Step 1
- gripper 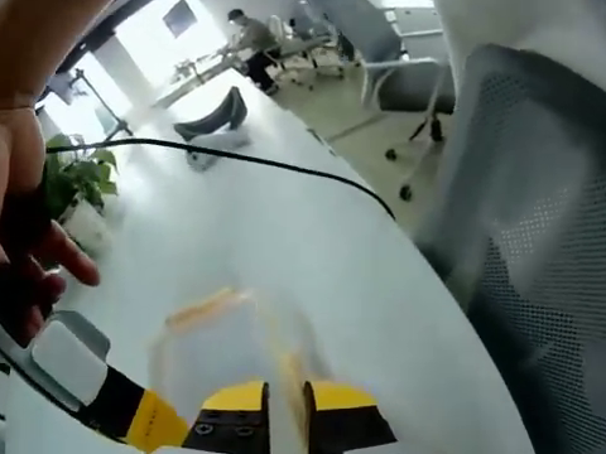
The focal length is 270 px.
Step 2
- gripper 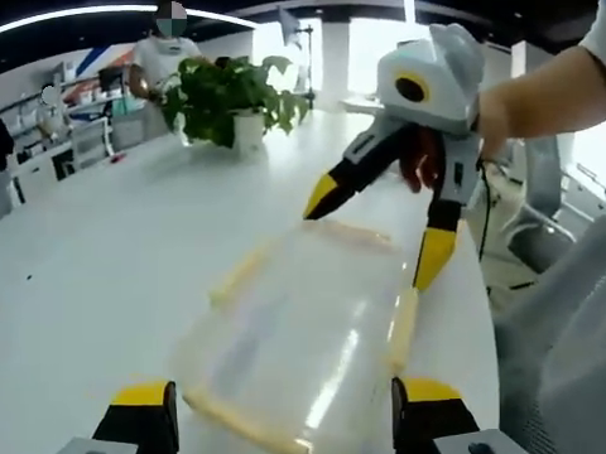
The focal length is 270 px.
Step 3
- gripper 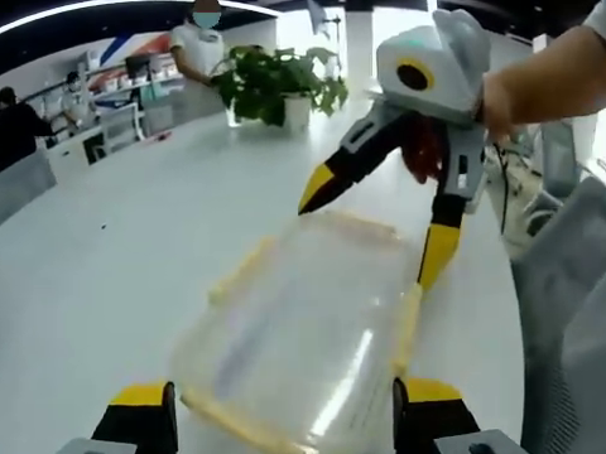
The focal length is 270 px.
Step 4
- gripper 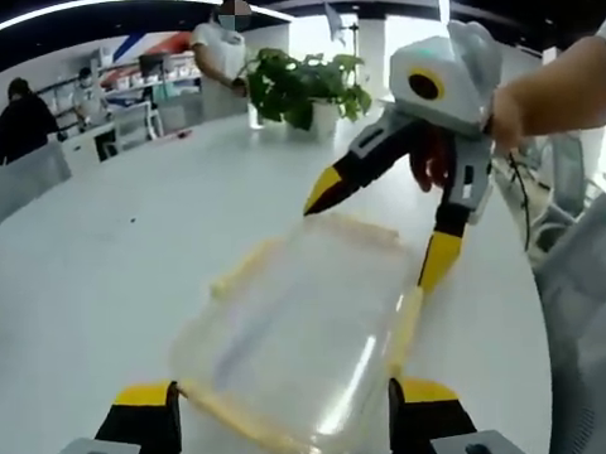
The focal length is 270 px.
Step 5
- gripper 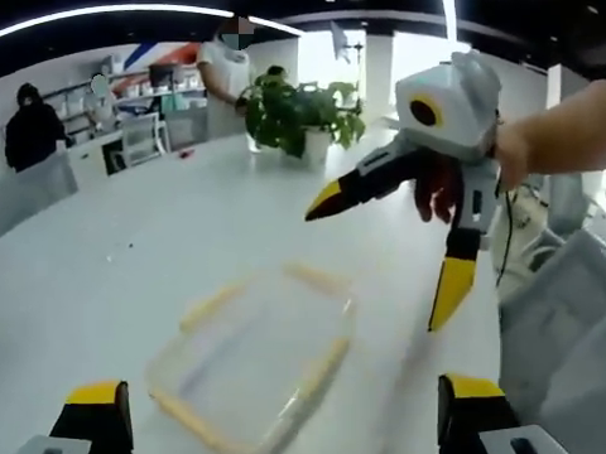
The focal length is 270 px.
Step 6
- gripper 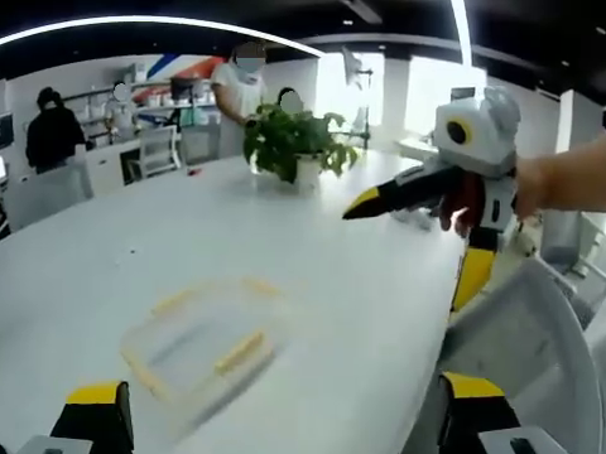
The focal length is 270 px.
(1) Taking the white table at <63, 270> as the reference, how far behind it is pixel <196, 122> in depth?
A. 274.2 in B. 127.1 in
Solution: B
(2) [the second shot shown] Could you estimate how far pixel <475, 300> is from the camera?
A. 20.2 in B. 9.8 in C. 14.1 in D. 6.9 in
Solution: B
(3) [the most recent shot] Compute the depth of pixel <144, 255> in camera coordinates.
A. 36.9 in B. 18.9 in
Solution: B
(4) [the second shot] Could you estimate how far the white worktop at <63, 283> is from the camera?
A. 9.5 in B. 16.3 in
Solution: A
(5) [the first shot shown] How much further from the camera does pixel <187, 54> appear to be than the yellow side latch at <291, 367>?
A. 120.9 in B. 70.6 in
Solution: A
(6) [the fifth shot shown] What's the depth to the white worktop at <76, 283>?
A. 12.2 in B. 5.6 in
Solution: A
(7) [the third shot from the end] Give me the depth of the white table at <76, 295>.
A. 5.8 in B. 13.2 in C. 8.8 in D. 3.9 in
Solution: C
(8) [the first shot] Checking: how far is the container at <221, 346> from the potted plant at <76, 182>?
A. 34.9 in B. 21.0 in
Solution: B
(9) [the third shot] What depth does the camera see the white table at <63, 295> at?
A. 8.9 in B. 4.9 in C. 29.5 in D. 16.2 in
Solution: A
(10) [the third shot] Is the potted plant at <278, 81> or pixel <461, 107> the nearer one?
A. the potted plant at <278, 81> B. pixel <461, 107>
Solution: B
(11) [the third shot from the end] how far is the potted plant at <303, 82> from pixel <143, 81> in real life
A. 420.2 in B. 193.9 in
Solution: B
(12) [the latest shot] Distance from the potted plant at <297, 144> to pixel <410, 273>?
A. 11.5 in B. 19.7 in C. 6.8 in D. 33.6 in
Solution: B
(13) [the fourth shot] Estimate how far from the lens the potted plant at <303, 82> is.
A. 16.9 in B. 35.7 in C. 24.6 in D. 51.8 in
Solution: C
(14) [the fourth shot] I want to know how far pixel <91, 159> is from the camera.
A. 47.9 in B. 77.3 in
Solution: B
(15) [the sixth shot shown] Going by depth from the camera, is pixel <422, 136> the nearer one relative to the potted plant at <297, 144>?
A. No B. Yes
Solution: A
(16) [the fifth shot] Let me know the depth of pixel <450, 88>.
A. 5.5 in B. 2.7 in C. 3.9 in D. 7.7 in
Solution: A
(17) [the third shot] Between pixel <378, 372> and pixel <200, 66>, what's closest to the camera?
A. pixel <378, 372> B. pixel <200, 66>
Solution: A
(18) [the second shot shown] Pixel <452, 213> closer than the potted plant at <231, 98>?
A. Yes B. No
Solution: A
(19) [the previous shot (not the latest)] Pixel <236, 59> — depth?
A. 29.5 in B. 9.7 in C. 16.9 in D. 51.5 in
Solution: D
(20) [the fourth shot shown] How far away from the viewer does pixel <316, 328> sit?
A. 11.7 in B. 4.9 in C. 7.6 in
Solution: C
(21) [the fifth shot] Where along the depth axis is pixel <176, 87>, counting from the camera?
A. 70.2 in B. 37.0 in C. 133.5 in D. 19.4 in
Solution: C
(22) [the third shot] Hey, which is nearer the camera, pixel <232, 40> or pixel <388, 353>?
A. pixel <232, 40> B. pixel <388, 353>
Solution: B
